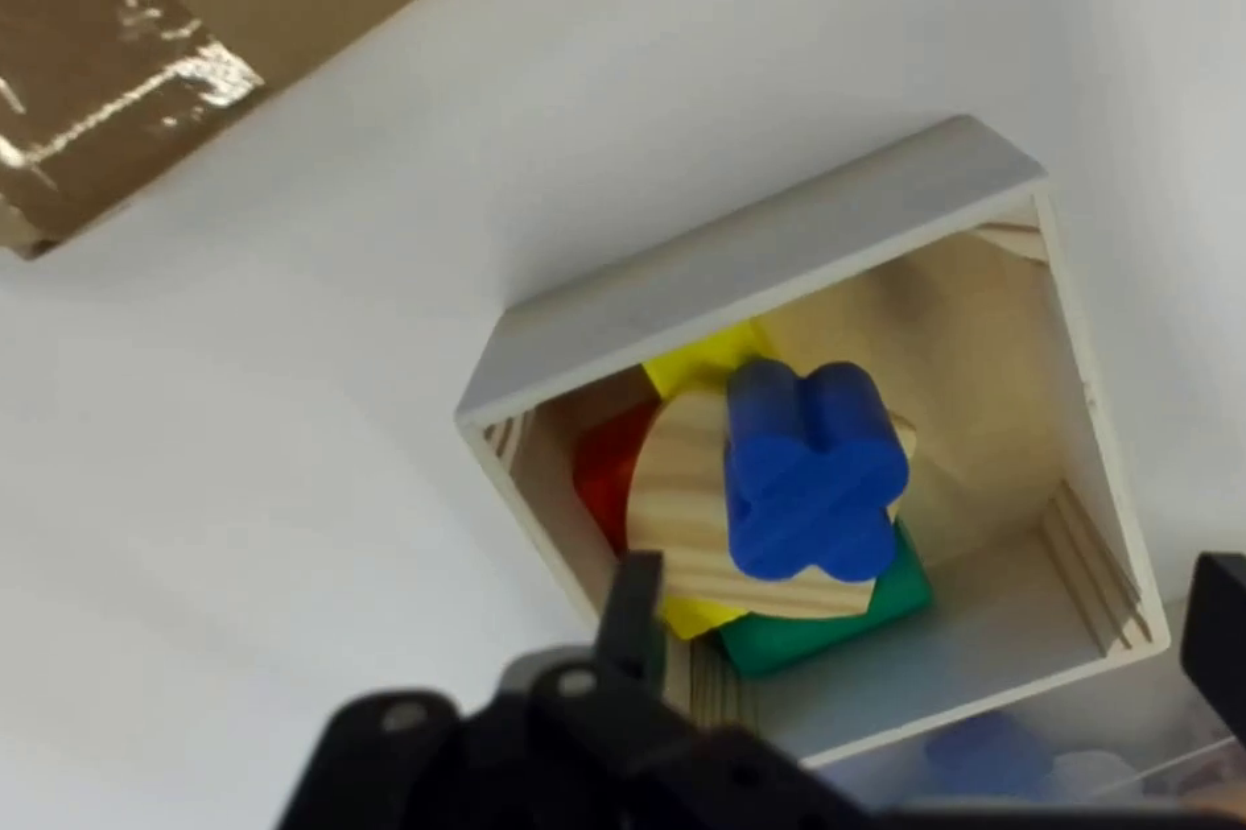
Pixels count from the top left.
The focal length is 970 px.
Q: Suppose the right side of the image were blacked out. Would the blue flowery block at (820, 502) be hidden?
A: yes
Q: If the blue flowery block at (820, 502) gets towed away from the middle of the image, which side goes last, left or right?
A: left
